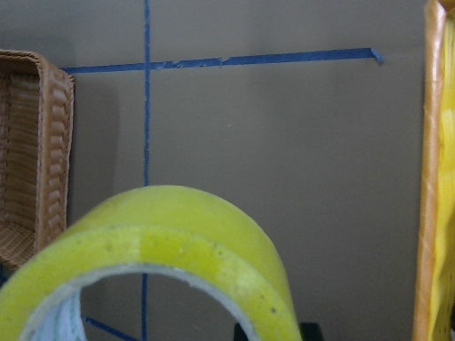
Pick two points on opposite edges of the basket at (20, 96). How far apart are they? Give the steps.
Actual size ~ 34.1 cm
Edge pixels: (10, 266), (23, 52)
Size in the image = sqrt((23 - 10)**2 + (266 - 52)**2) = 214 px
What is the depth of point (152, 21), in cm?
55.8
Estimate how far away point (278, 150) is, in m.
0.455
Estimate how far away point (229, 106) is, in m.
0.490
